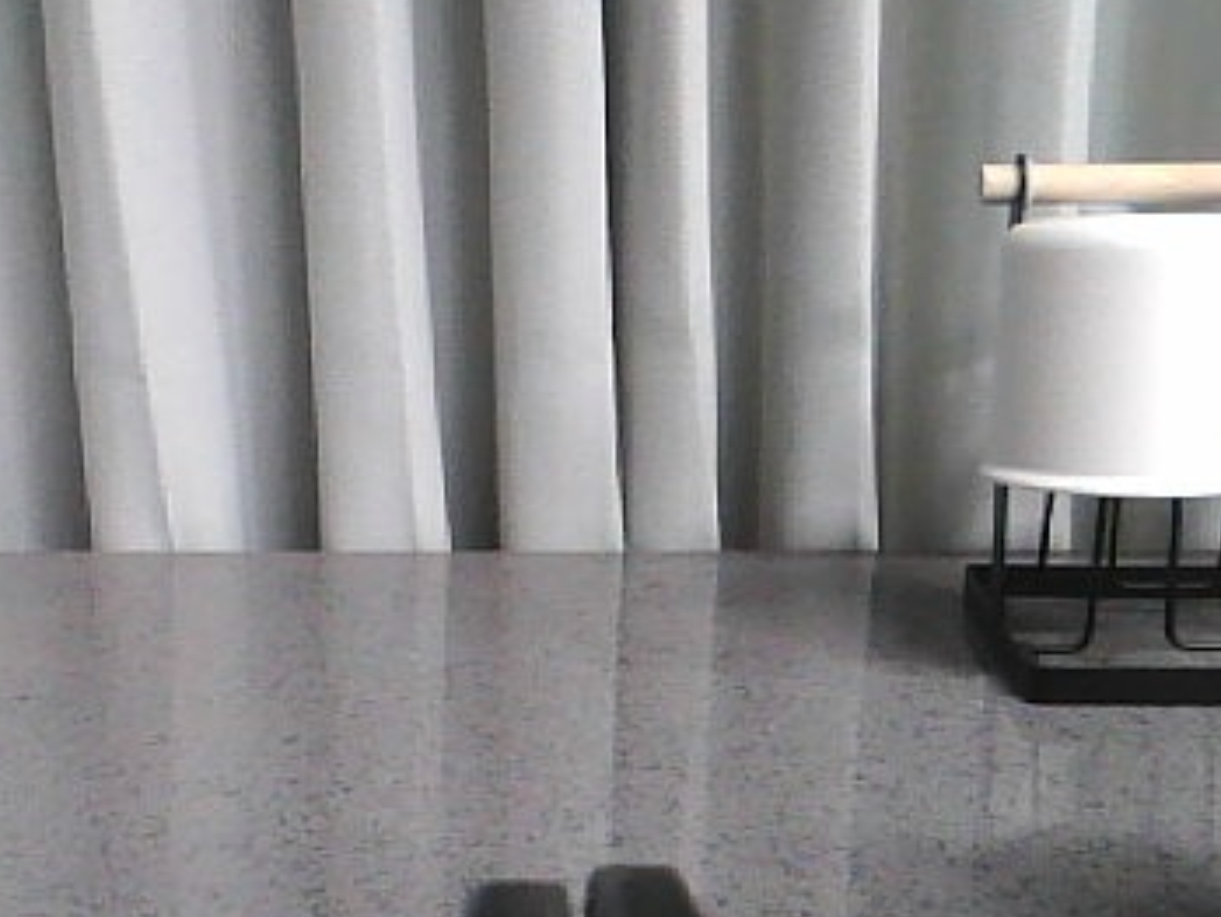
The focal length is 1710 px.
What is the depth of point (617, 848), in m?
0.47
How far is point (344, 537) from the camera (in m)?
0.78
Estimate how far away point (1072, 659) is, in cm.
59.7
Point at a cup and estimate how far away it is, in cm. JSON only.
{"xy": [1138, 313], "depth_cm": 53.0}
